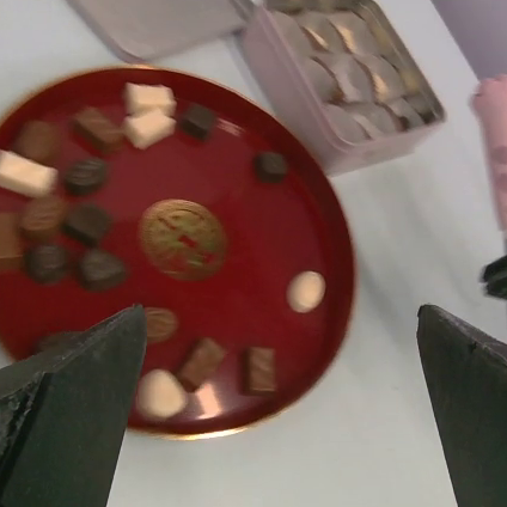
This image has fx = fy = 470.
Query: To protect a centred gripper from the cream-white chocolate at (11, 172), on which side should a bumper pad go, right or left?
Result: left
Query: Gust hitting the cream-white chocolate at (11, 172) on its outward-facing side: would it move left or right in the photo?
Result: right
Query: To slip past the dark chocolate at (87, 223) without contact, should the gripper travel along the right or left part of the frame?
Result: right
